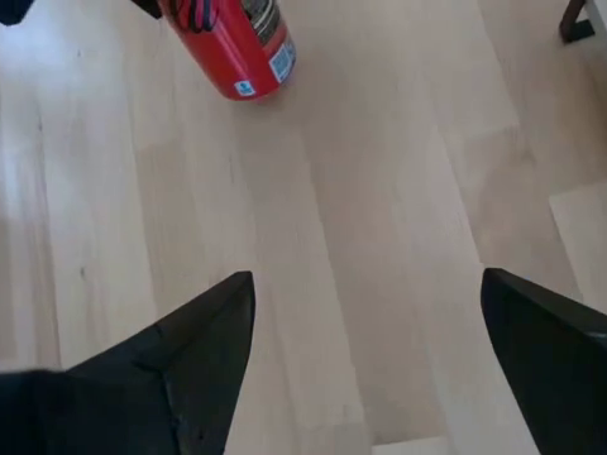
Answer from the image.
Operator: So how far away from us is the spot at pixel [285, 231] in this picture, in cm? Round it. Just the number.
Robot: 29
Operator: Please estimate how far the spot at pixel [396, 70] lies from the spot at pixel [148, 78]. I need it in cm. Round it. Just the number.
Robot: 21
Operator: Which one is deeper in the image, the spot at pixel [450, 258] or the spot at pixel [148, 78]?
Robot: spot at pixel [148, 78]
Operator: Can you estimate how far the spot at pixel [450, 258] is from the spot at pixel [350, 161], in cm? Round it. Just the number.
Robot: 9
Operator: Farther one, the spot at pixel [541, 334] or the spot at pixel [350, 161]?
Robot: spot at pixel [350, 161]
